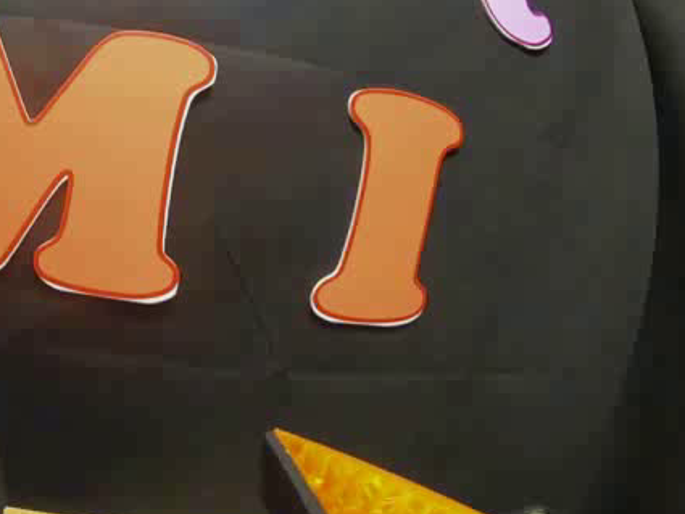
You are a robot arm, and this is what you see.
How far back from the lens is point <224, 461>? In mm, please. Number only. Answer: 622
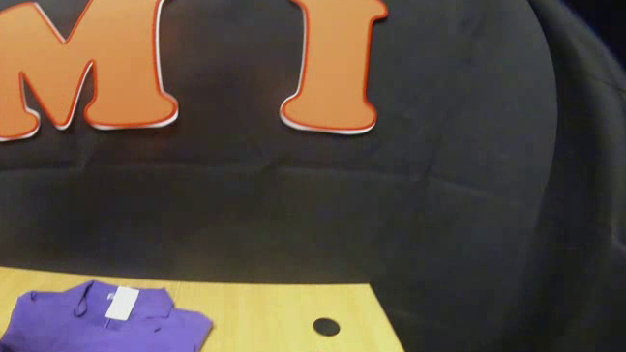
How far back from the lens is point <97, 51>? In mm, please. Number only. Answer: 360
